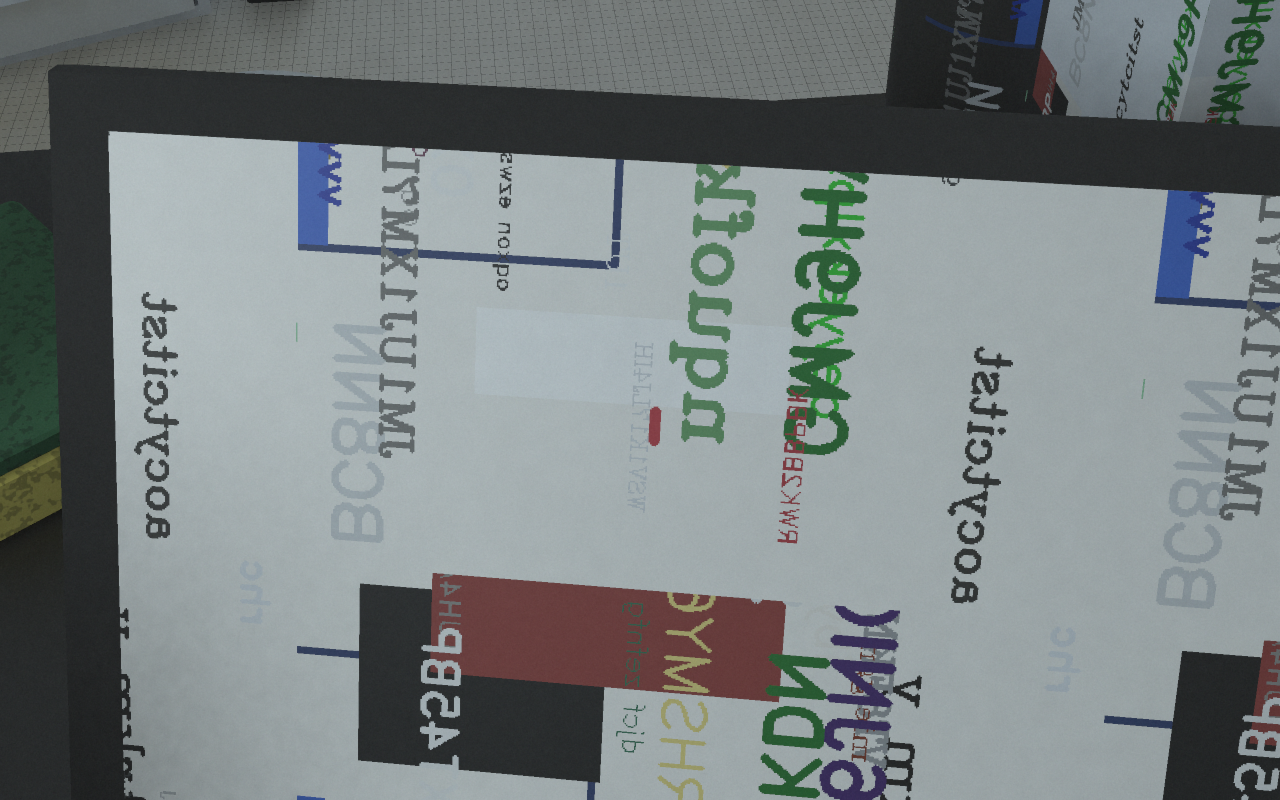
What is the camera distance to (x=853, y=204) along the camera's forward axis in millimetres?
212

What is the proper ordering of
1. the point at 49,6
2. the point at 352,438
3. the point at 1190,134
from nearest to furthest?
the point at 1190,134, the point at 352,438, the point at 49,6

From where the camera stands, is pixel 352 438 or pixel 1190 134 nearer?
pixel 1190 134

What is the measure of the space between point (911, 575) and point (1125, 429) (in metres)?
0.036

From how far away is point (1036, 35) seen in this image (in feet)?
1.223

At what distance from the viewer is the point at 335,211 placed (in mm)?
220

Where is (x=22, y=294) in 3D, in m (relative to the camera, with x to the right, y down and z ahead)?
(-0.169, -0.029, 0.422)

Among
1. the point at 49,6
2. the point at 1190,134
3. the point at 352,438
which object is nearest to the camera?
the point at 1190,134

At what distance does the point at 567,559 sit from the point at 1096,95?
15.3 centimetres

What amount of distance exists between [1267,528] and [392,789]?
0.441 ft

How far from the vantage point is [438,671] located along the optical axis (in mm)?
233

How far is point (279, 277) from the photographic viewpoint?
0.730 ft

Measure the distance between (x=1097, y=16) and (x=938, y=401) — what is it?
12.3 cm

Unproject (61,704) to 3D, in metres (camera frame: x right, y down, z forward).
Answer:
(-0.132, 0.069, 0.352)

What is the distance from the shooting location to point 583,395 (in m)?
0.221

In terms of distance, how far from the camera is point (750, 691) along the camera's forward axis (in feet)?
0.749

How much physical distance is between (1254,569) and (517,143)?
0.392ft

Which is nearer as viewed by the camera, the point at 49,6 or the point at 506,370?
the point at 506,370

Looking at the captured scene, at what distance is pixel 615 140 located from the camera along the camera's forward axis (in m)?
0.214

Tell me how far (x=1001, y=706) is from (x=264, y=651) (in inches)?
4.36

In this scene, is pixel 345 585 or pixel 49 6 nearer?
pixel 345 585

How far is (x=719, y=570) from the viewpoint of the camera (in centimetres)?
22.5

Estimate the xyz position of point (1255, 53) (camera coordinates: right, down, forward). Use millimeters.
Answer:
(105, -59, 262)
